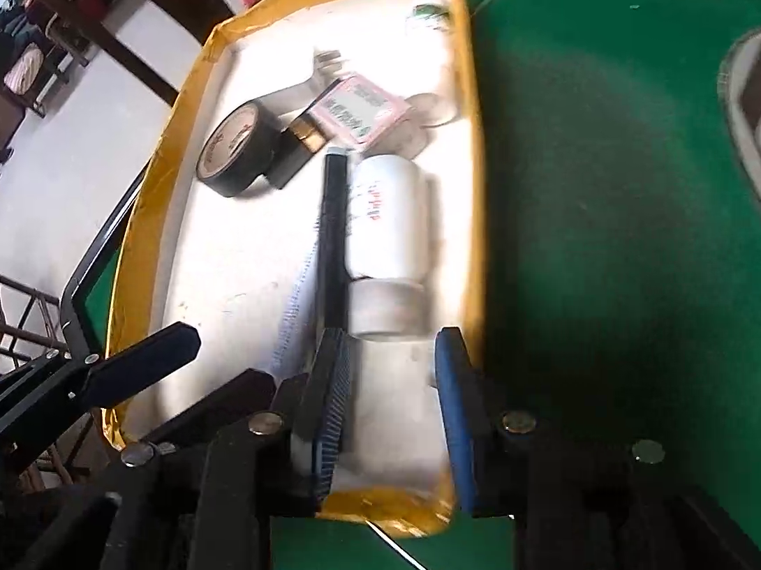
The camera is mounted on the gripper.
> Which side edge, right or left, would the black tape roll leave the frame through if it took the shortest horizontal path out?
left
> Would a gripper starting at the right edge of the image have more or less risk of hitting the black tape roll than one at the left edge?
less
